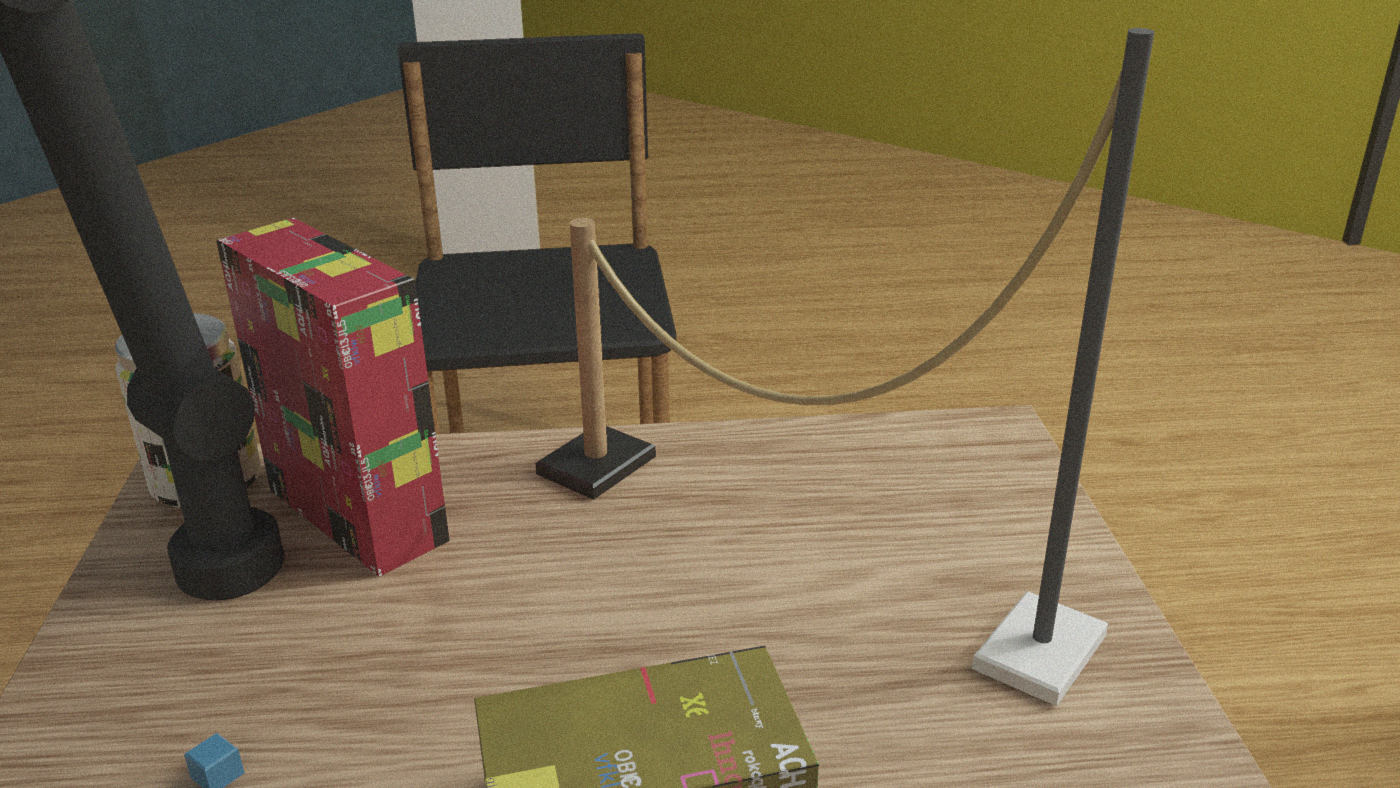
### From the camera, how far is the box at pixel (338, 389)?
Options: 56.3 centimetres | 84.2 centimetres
84.2 centimetres

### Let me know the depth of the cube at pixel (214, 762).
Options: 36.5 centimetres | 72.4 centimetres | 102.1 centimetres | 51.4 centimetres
72.4 centimetres

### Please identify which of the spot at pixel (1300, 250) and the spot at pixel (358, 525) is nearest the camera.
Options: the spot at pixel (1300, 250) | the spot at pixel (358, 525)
the spot at pixel (358, 525)

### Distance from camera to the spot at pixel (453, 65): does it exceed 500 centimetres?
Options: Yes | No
No

